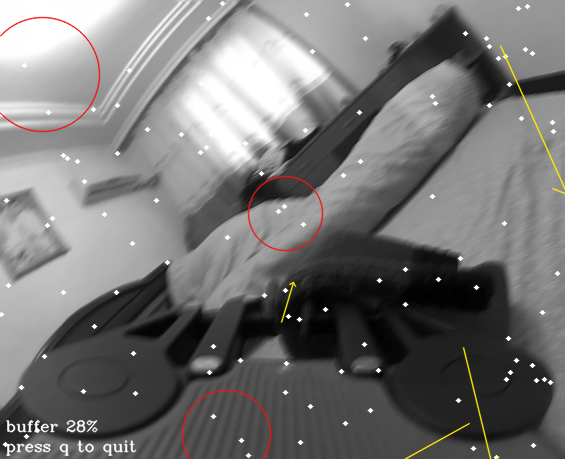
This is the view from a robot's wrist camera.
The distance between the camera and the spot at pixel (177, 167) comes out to 109.8 in.
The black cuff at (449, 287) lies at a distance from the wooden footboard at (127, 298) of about 81.4 in.
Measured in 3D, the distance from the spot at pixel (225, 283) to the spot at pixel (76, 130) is 95.2 in.
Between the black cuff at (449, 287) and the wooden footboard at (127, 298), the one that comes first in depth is the black cuff.
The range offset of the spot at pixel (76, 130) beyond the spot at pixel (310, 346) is 75.0 in.
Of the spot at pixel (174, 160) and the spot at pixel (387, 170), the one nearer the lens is the spot at pixel (387, 170).
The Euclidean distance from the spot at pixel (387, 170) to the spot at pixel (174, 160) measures 104.2 in.
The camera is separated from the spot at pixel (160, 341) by 2.5 in.
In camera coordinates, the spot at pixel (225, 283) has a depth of 37.4 in.
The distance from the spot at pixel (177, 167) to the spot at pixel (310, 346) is 118.2 in.
